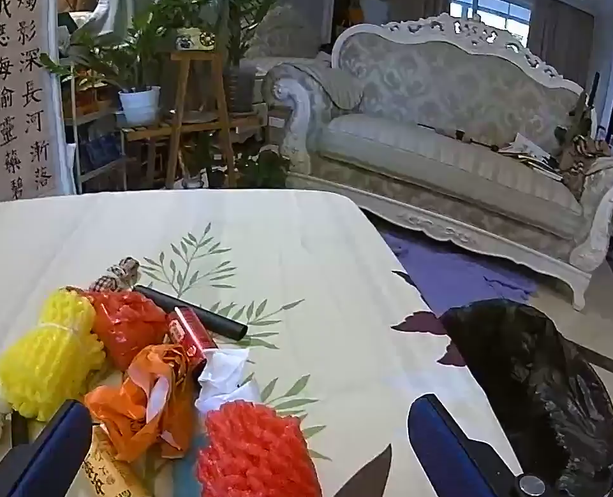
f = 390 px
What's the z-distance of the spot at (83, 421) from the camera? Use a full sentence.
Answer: The spot at (83, 421) sits 8.3 cm from the camera.
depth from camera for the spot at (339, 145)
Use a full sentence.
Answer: The spot at (339, 145) sits 173.5 cm from the camera.
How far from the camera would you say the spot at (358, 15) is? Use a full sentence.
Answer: The estimated depth of the spot at (358, 15) from the camera is 470.2 cm.
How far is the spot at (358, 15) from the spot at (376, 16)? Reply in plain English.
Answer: Straight-line distance, the spot at (358, 15) to the spot at (376, 16): 24.7 cm.
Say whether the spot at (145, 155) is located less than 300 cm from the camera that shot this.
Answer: Yes
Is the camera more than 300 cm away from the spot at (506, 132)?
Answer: No
